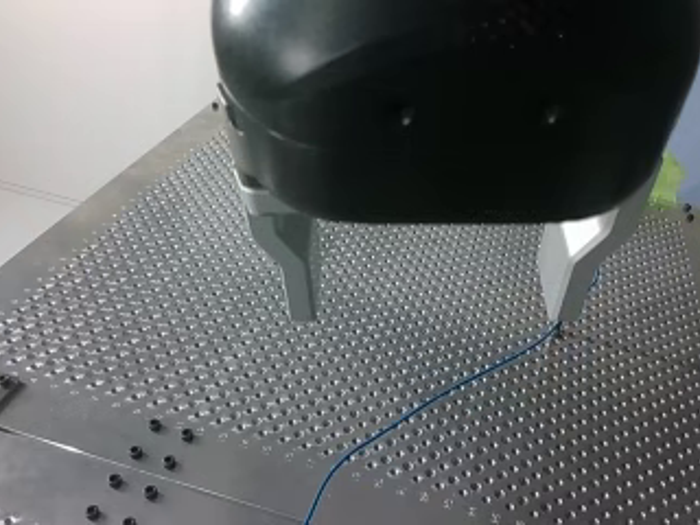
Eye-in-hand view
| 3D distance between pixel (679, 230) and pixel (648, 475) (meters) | 0.490 |
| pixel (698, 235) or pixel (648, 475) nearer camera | pixel (648, 475) |
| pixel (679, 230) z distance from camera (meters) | 0.956 |
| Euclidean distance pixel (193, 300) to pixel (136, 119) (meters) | 1.211 |
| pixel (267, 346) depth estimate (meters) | 0.672 |
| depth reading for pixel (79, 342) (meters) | 0.649 |
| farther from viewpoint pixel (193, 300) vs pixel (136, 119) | pixel (136, 119) |
